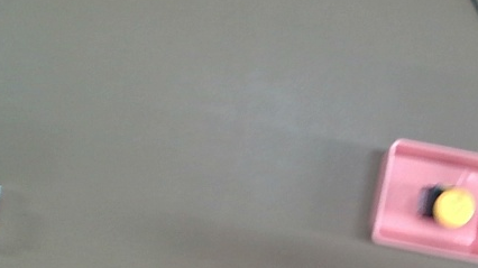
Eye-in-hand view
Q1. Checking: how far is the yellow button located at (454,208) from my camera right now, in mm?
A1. Approximately 443 mm

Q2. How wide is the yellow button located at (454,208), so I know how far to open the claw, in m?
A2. Approximately 0.041 m

